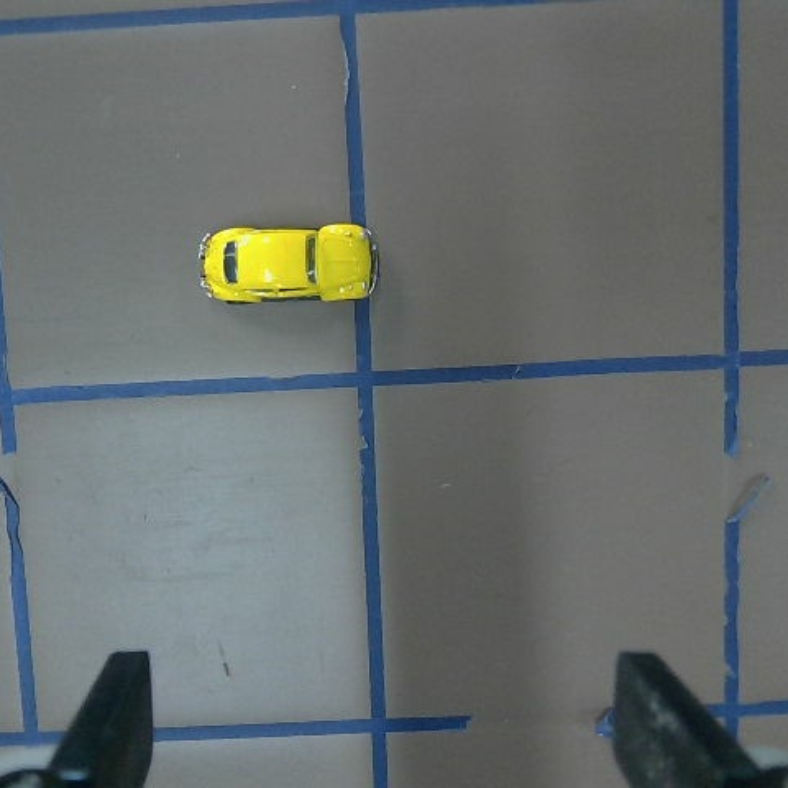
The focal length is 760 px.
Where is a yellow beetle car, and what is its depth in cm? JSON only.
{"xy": [330, 263], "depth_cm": 47.0}
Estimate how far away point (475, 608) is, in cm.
51.8
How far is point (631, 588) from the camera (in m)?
0.516
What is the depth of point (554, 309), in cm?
50.1
